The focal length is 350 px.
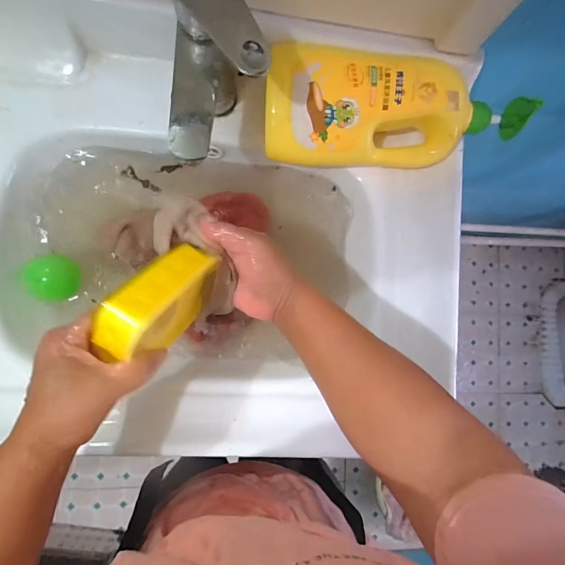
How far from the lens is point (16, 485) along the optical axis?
8.83 inches

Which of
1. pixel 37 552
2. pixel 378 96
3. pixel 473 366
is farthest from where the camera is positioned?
pixel 473 366

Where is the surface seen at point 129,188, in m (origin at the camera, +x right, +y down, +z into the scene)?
(-0.191, -0.117, 0.438)

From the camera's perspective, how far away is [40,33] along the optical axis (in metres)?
0.377

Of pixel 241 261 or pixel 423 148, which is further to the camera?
pixel 423 148

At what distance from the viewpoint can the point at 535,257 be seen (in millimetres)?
1332

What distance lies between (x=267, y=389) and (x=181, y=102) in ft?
0.972

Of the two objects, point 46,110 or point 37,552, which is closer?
point 37,552

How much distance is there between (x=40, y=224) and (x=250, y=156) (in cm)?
26.5

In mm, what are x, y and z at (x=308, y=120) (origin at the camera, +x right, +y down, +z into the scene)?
(27, -169, 367)

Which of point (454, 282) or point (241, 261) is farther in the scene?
point (454, 282)

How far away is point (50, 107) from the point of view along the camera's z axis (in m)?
0.413

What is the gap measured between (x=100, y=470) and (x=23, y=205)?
998mm

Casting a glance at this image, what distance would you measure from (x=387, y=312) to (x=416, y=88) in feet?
0.800

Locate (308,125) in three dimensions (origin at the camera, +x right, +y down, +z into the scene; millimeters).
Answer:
(28, -165, 369)

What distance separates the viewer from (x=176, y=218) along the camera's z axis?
0.315m

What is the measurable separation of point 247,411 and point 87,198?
318 millimetres

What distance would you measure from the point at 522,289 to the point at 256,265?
1.351 m

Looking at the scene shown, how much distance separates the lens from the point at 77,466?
3.502ft

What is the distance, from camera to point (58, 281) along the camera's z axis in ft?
1.304

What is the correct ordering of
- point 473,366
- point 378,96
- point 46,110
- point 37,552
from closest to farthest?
point 37,552, point 378,96, point 46,110, point 473,366

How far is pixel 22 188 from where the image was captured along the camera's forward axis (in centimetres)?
39.7

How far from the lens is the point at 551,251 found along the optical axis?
1.346 m
